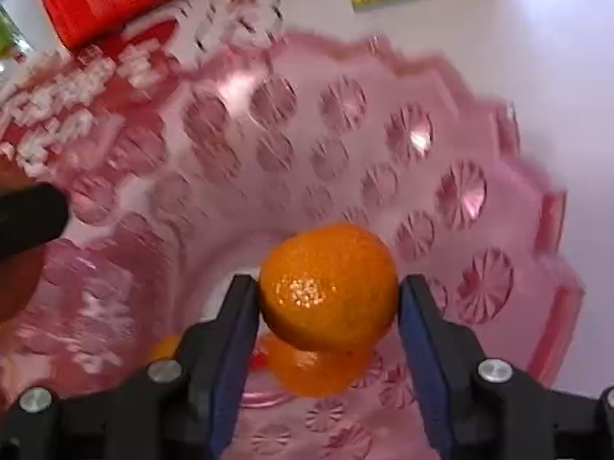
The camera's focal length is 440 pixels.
The horizontal direction the pink scalloped plate @ 187,171 must move in the image to reach the orange @ 327,282 is right.
For the pink scalloped plate @ 187,171 versus the orange @ 327,282 in the camera frame, the vertical direction is up.
the depth move for the orange @ 327,282 to reach the pink scalloped plate @ 187,171, relative to the camera, is farther
